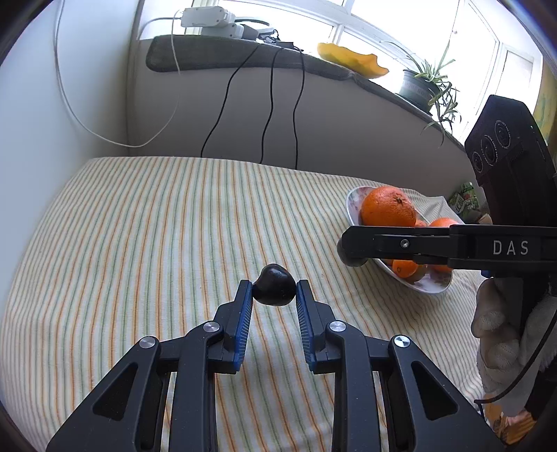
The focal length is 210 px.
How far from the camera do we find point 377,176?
581 millimetres

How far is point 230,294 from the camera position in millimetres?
164

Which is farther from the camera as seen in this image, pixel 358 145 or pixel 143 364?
pixel 358 145

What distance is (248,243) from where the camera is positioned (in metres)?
0.204

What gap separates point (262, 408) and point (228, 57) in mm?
494

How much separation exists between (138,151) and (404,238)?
20.40 inches

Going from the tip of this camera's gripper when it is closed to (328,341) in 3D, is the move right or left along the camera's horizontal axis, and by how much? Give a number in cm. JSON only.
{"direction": "right", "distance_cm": 2.2}

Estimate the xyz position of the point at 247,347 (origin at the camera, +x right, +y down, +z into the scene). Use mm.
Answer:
(-19, 83, 134)

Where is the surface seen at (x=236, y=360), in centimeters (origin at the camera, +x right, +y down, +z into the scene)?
(-1.4, 4.8, 6.8)

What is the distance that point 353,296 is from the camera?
7.49 inches

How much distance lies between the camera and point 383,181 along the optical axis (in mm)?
600

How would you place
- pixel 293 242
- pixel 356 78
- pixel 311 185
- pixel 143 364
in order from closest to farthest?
pixel 143 364 < pixel 293 242 < pixel 311 185 < pixel 356 78

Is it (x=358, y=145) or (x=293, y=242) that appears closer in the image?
(x=293, y=242)

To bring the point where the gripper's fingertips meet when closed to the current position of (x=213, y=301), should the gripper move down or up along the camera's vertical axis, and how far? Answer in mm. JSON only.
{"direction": "down", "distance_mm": 20}

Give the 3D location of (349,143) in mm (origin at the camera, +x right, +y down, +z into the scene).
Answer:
(193, -224, 489)

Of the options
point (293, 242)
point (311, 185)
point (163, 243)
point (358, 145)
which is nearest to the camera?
point (163, 243)

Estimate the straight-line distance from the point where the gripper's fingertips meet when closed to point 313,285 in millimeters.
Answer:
70

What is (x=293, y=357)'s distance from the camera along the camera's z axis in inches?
5.34

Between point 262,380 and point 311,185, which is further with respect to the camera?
point 311,185

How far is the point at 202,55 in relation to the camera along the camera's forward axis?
28.6 cm

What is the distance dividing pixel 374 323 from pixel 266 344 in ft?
0.341

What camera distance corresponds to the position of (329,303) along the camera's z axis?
0.179 meters

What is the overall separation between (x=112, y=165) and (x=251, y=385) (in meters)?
0.314

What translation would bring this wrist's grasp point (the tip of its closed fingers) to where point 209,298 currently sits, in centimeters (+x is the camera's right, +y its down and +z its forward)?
(-5.0, 1.8, 2.5)

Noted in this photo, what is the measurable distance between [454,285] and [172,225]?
39.1 cm

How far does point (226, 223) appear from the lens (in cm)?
21.6

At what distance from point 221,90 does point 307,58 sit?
0.619 feet
